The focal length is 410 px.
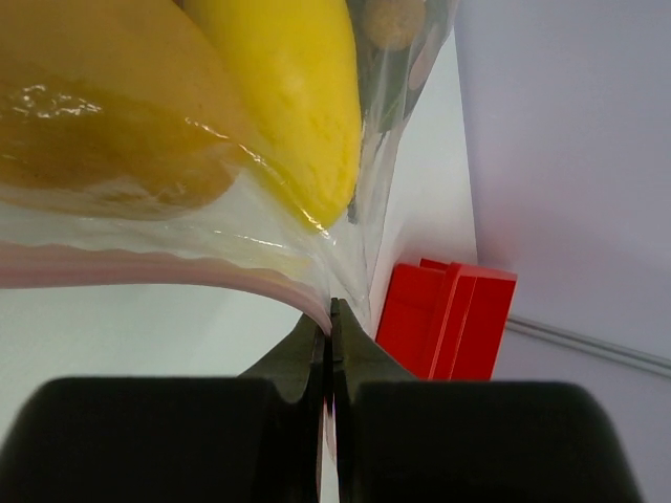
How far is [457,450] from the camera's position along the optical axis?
3.0cm

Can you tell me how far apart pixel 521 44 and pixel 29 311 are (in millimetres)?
515

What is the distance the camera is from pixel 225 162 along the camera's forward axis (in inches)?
6.41

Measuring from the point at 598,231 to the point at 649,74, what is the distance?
10.18 inches

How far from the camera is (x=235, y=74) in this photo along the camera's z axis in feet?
0.492

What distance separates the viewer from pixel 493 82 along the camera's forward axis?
510mm

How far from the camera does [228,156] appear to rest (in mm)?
162

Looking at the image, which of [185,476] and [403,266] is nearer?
[185,476]

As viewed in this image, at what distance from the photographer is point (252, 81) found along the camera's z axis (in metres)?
0.150

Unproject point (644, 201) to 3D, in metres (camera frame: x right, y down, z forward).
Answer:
(0.409, -0.071, 0.538)

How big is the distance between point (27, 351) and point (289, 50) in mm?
168

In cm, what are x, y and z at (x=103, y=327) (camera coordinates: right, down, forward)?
(-11.6, 3.6, 20.2)

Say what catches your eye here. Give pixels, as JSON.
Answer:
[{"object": "pink strip", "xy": [158, 270]}]

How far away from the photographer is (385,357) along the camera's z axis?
8.9 cm

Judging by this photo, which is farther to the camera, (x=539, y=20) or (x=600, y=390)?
(x=600, y=390)

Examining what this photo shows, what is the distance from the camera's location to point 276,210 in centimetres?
17.2

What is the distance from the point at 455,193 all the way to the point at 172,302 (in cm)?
47.8

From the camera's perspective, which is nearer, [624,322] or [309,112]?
[309,112]
